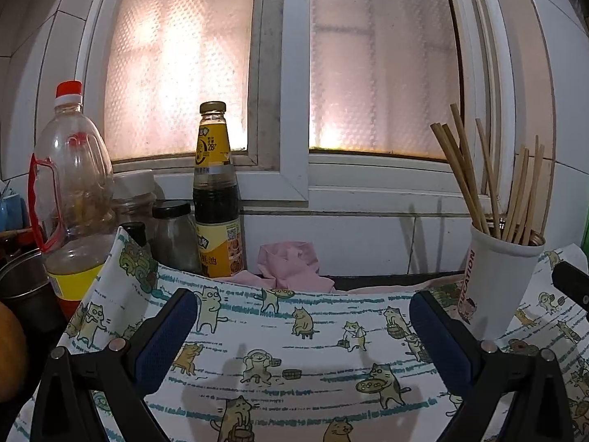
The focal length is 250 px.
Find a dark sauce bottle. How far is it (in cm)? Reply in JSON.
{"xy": [217, 198], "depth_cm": 28.4}
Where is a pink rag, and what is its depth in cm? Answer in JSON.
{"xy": [295, 266], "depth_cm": 31.3}
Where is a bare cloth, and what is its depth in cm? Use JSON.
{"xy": [303, 395], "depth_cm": 16.7}
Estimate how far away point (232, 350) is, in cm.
21.2
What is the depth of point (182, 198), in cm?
35.0
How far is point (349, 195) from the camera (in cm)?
35.1
